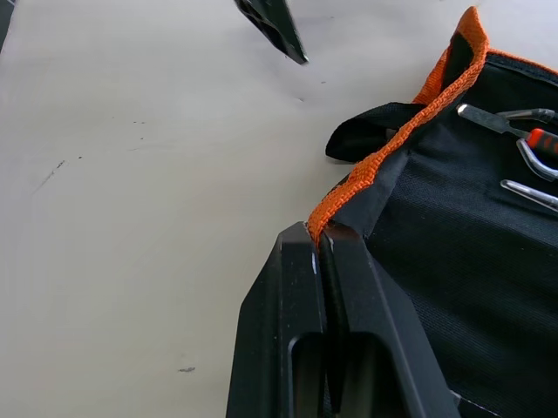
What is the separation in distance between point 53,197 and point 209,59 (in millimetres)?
108

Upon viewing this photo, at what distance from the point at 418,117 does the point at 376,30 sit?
0.374ft

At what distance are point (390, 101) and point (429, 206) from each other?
65mm

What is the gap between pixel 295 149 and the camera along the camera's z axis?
0.158 metres

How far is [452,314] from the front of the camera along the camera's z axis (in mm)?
108

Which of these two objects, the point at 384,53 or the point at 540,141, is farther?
the point at 384,53

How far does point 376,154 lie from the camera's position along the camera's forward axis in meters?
0.101

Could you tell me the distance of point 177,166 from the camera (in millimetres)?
160

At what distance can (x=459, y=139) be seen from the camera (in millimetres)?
152

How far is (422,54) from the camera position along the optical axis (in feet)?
0.605

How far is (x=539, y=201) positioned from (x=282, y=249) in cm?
11.9

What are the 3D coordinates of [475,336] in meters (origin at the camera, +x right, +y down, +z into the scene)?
(0.061, 0.040, 0.105)

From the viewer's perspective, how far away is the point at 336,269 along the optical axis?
2.63 inches

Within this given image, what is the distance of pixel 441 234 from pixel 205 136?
0.114 m

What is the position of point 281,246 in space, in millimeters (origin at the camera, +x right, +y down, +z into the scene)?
(0, 9, 74)

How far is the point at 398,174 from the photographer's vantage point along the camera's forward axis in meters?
0.138

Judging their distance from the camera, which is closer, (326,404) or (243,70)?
(326,404)

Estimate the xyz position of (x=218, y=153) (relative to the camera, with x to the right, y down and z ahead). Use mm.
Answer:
(-28, -25, 161)

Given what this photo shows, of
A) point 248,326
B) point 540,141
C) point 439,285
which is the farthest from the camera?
point 540,141

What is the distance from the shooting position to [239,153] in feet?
0.525

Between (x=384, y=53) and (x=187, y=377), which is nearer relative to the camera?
(x=187, y=377)

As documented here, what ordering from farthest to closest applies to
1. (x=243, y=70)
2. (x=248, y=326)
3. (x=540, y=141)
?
(x=243, y=70) > (x=540, y=141) > (x=248, y=326)
